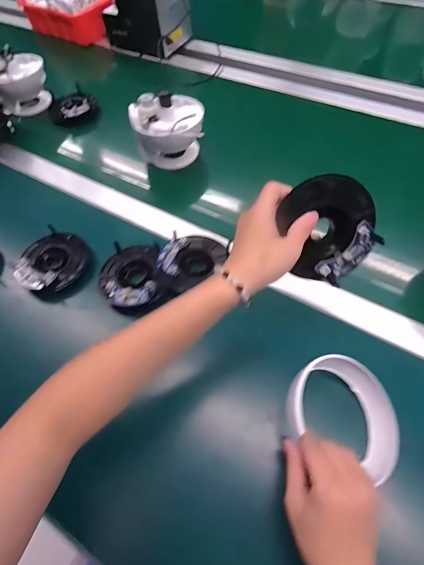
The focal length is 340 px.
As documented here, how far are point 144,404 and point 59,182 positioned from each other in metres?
0.53

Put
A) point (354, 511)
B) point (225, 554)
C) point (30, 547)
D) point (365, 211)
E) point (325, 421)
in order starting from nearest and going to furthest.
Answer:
1. point (354, 511)
2. point (365, 211)
3. point (325, 421)
4. point (30, 547)
5. point (225, 554)

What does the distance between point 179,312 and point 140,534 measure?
397 millimetres

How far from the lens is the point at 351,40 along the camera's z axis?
1.04m

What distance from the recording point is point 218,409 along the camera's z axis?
1.757 feet

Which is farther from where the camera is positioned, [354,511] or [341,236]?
[341,236]

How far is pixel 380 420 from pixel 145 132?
0.53 metres

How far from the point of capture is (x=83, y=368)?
0.28 meters

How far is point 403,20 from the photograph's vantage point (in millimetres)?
1001

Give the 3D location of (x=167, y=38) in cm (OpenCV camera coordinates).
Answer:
(-10.4, -57.2, 78.7)

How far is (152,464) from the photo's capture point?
0.51 m

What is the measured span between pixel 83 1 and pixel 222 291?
96.1 cm

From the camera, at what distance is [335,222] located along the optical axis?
1.066 feet

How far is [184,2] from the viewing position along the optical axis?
77.8cm

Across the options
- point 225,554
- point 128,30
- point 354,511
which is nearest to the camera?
point 354,511

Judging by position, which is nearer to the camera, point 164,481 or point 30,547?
point 30,547

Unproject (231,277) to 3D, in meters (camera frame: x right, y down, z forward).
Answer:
(0.016, -0.004, 0.286)

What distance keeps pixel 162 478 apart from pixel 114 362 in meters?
0.32

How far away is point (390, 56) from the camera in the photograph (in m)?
1.06

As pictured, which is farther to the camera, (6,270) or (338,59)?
(338,59)

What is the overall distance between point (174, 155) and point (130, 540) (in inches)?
24.41

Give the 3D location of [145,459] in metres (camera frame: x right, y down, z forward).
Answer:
(-0.101, 0.269, 0.509)

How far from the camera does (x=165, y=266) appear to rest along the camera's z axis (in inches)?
17.64
